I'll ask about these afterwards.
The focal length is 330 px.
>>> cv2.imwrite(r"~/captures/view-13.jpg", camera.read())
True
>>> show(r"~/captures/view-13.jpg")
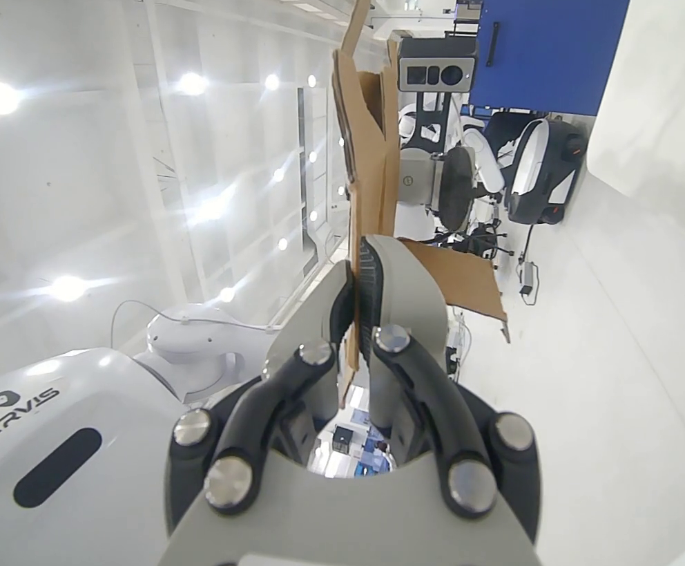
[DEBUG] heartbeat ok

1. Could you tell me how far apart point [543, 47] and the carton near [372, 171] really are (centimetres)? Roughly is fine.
distance from point [543, 47] to the carton near [372, 171] is roughly 135 cm
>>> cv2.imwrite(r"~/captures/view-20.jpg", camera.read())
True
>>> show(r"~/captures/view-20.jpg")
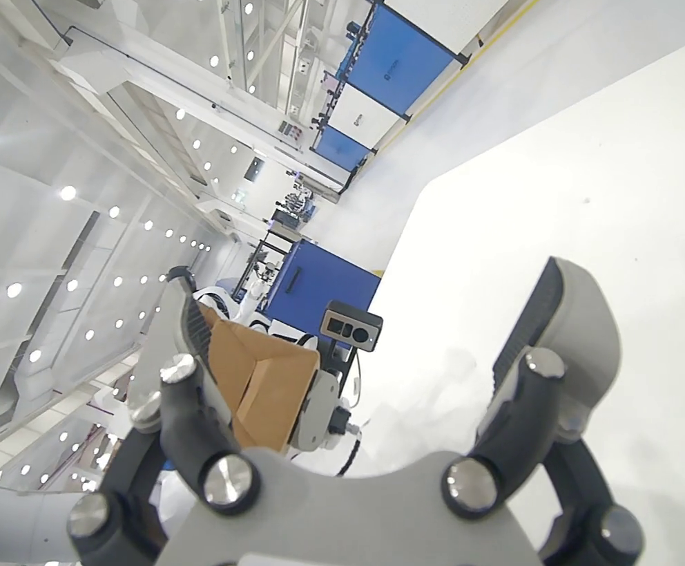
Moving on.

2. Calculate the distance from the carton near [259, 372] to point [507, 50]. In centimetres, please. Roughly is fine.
The distance from the carton near [259, 372] to point [507, 50] is 354 cm.
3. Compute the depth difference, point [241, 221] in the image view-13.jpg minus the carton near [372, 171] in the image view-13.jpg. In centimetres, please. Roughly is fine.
Subtracting the depth of the carton near [372, 171] in the image view-13.jpg from that of point [241, 221] in the image view-13.jpg gives 539 cm.
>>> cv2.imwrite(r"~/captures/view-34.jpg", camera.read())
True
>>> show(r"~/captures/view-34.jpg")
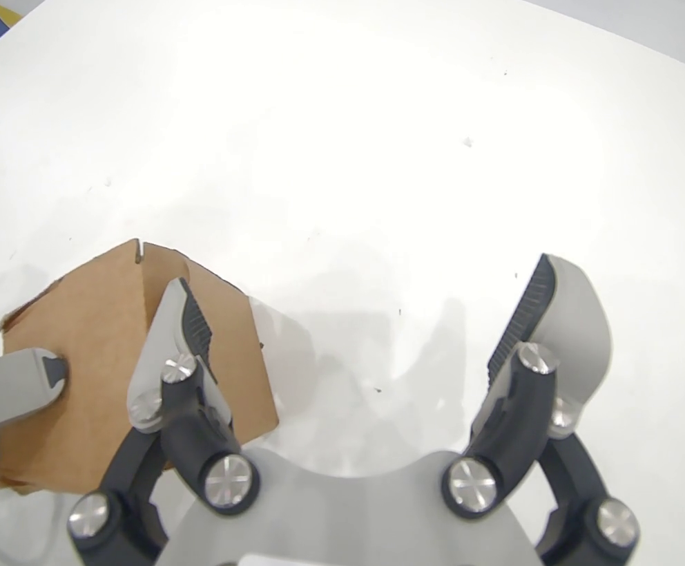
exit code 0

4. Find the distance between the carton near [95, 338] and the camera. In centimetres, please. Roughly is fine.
The distance from the camera to the carton near [95, 338] is 12 cm.
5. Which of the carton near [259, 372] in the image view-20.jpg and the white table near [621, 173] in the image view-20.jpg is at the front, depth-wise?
Between the carton near [259, 372] in the image view-20.jpg and the white table near [621, 173] in the image view-20.jpg, the lens is nearest to the carton.
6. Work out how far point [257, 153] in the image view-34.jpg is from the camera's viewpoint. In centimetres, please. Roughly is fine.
The distance from the camera to point [257, 153] in the image view-34.jpg is 25 cm.
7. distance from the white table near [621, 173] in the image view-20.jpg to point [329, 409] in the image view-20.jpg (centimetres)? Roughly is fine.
The 3D distance between the white table near [621, 173] in the image view-20.jpg and point [329, 409] in the image view-20.jpg comes to 39 cm.
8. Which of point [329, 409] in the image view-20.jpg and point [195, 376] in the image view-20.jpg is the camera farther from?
Looking at point [329, 409] in the image view-20.jpg and point [195, 376] in the image view-20.jpg, the one further back is point [329, 409] in the image view-20.jpg.
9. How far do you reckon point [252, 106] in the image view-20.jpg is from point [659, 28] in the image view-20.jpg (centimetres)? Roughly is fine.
Measured in 3D, the distance from point [252, 106] in the image view-20.jpg to point [659, 28] in the image view-20.jpg is 443 cm.
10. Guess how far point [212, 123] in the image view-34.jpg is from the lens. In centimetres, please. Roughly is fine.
Relative to the camera, point [212, 123] in the image view-34.jpg sits at a depth of 26 cm.
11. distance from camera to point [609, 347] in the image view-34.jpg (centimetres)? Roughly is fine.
Point [609, 347] in the image view-34.jpg has a depth from the camera of 7 cm.
